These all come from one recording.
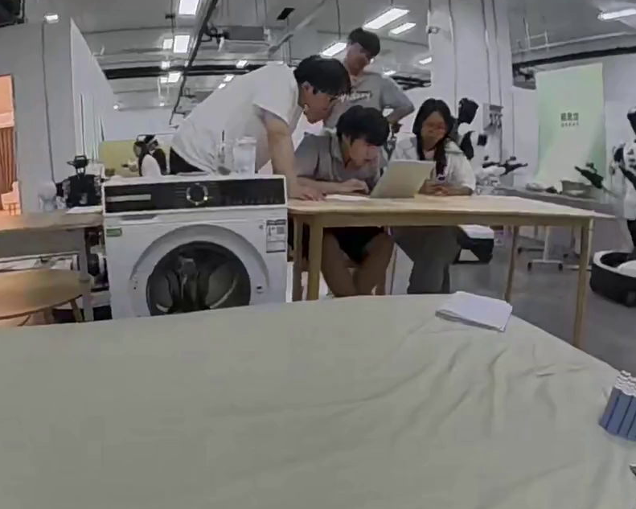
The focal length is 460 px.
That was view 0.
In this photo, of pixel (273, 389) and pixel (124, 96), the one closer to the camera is pixel (273, 389).
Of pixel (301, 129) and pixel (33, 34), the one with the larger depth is pixel (33, 34).
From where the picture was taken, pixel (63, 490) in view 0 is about 0.36 m away.
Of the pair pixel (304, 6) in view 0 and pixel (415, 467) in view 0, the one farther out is pixel (304, 6) in view 0.
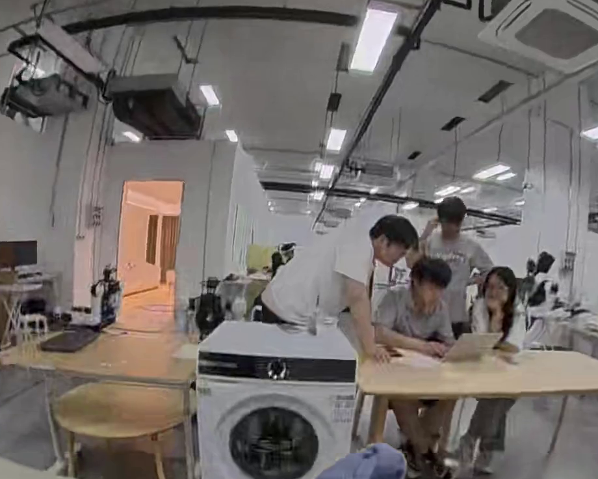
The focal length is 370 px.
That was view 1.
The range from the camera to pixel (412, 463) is 1.71 m.
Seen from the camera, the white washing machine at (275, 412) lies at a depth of 1.24 m.
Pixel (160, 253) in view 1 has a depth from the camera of 6.42 m.
